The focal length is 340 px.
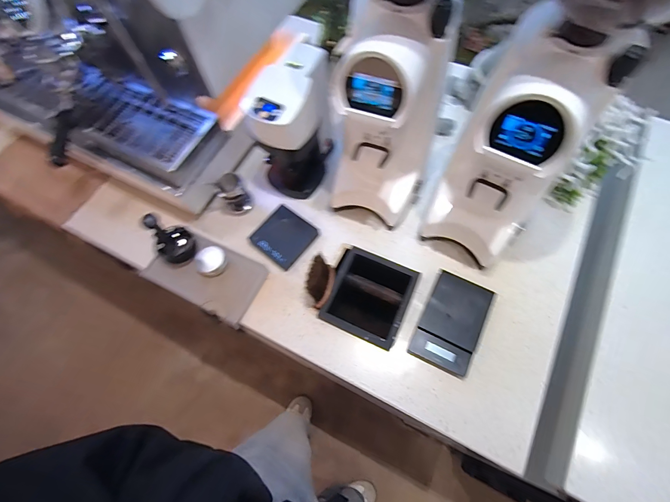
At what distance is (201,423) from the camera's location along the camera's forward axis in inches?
51.63

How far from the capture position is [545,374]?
2.063ft

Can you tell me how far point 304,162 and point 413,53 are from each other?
0.384 metres

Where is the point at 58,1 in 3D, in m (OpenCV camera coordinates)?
(-0.472, -0.426, 0.571)

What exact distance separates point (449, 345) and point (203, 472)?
50.4 centimetres

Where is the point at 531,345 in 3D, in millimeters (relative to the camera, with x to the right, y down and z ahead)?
(379, 183, 648)

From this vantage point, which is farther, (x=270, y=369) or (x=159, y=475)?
(x=270, y=369)

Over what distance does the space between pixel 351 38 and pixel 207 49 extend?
276mm

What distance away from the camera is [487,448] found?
591mm

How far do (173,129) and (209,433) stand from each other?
1125 millimetres

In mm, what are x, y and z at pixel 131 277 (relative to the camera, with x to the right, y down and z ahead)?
(-964, 125, 1586)

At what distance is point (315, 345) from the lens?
68.8cm

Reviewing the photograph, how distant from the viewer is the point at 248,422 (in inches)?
51.14

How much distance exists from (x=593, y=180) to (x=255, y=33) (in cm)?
83.3

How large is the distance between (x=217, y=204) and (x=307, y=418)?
0.908 m

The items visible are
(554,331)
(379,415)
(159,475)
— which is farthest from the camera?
(379,415)

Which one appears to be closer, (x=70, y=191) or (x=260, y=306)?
(x=260, y=306)

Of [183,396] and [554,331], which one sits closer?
[554,331]

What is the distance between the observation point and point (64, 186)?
842mm

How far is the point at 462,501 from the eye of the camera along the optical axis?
112.9 centimetres

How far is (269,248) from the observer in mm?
760

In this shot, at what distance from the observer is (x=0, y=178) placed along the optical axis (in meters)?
0.888

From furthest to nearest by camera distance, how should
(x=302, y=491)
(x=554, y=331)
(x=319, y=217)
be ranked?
(x=319, y=217), (x=554, y=331), (x=302, y=491)
